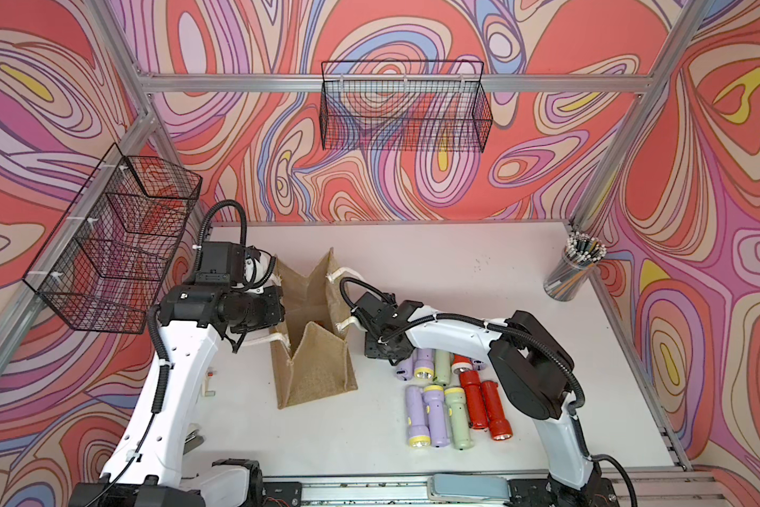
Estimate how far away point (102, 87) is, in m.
0.814
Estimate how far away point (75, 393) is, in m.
0.735
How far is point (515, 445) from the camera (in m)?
0.823
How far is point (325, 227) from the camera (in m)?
1.264
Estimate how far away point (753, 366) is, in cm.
68.6
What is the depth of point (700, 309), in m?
0.795
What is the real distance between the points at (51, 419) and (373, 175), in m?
0.894
